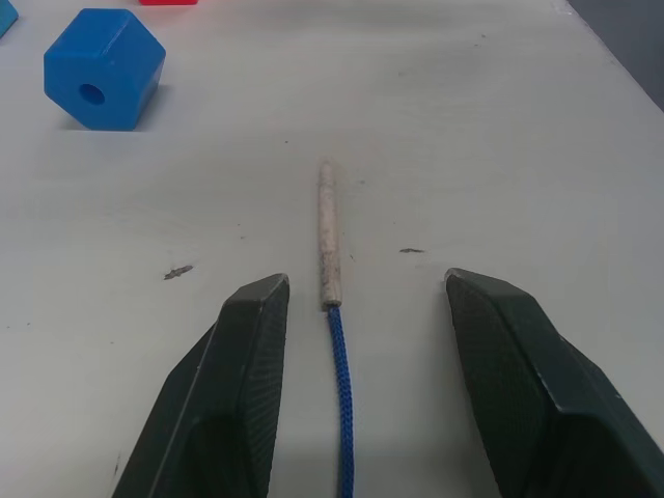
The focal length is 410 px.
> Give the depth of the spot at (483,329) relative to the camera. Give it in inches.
about 2.9 inches
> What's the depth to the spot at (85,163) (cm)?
about 13.3 centimeters
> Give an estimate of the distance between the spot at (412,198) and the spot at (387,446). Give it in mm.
about 70 millimeters
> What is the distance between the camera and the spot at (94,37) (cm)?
about 12.6 centimeters
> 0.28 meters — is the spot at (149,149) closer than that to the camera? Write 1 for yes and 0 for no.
1
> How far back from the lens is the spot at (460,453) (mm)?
about 82 millimeters
